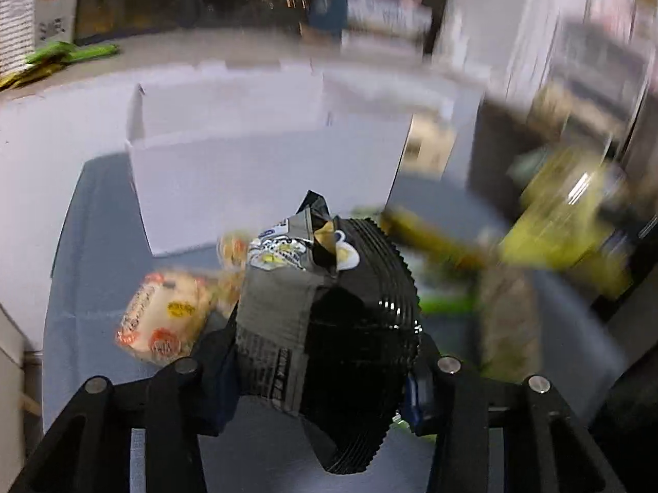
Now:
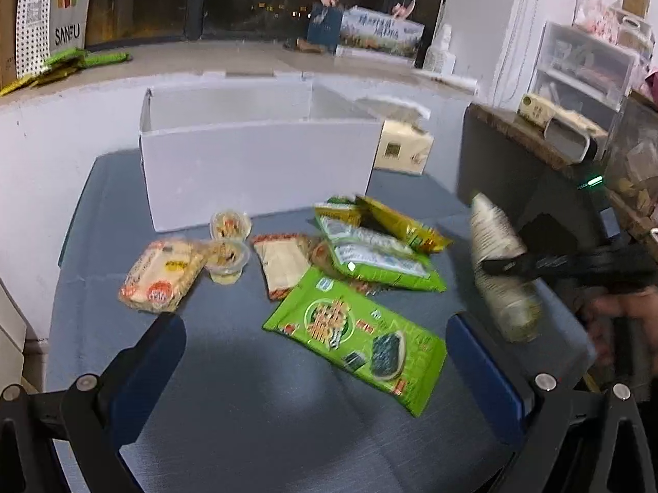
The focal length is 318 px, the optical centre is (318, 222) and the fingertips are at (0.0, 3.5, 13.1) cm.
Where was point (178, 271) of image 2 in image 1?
[184, 317]
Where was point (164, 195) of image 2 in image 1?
[160, 214]
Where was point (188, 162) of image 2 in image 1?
[186, 176]
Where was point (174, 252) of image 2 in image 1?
[177, 290]
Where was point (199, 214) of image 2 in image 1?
[203, 231]
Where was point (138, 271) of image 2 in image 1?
[136, 312]
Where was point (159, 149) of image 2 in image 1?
[156, 162]
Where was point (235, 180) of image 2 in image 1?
[245, 195]
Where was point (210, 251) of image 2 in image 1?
[220, 286]
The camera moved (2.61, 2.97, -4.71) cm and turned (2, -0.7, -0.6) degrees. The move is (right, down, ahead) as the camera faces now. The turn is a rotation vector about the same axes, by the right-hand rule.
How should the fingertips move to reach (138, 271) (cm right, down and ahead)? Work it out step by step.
In image 1: (136, 312)
Lens distortion: too large to triangulate
Depth by eye ≈ 25.4 cm
Right of the camera ≈ -16.4 cm
Down from the camera ≈ 4.5 cm
From the fingertips = (right, down, depth) − fingertips = (-16.4, 4.5, 25.4) − (0.0, 3.5, 13.1) = (-16.4, 1.0, 12.3) cm
Would closing now pinch that exact spot? no
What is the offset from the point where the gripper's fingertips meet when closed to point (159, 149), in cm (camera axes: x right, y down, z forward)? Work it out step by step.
In image 1: (156, 162)
Lens distortion: too large to triangulate
Depth by eye ≈ 27.4 cm
Right of the camera ≈ -15.4 cm
Down from the camera ≈ -7.1 cm
From the fingertips = (right, down, depth) − fingertips = (-15.4, -7.1, 27.4) − (0.0, 3.5, 13.1) = (-15.4, -10.6, 14.3) cm
Would closing now pinch that exact spot? no
